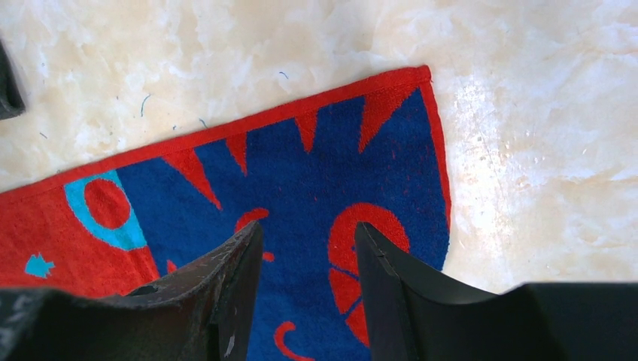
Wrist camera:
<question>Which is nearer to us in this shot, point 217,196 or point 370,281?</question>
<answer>point 370,281</answer>
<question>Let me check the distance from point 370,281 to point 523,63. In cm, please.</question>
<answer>14.7 cm</answer>
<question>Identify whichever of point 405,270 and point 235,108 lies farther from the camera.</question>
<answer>point 235,108</answer>
